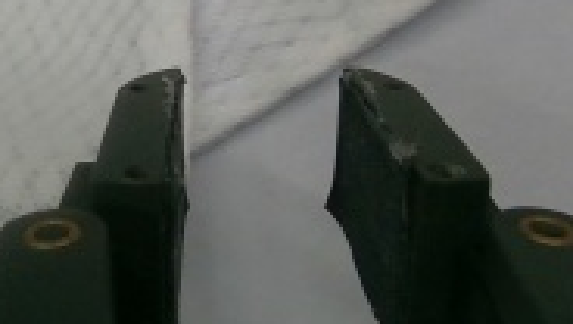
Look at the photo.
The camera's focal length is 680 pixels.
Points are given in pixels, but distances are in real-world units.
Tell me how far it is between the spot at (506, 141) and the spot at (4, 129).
Best guess: 10.6 cm.
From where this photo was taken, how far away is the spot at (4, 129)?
It's roughly 14.1 cm from the lens.
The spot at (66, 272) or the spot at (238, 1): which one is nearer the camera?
The spot at (66, 272) is closest.
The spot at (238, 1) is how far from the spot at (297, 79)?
About 2.5 cm.
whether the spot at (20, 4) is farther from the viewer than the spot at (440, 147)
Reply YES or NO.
YES
